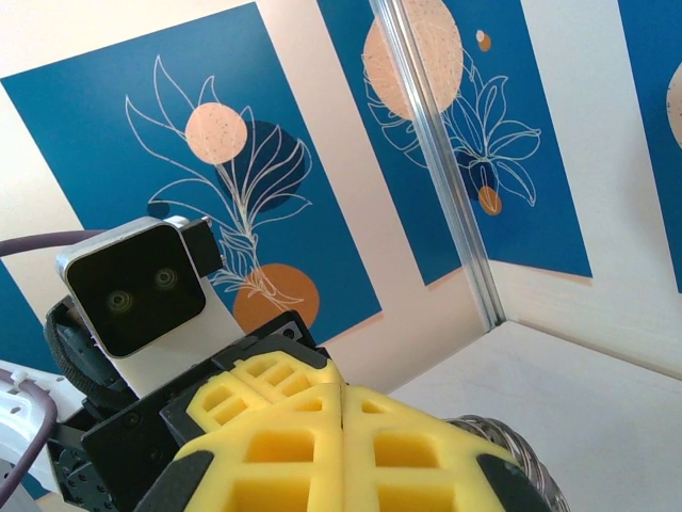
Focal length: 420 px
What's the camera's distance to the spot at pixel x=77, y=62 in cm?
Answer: 64.0 centimetres.
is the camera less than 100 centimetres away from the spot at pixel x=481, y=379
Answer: Yes.
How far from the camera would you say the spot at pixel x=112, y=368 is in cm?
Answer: 21.9 centimetres.
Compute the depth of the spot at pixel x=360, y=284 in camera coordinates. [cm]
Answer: 83.4 centimetres.
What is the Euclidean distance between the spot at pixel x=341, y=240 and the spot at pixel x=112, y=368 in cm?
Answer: 61.3 centimetres.
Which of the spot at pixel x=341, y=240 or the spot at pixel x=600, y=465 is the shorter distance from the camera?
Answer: The spot at pixel x=600, y=465.
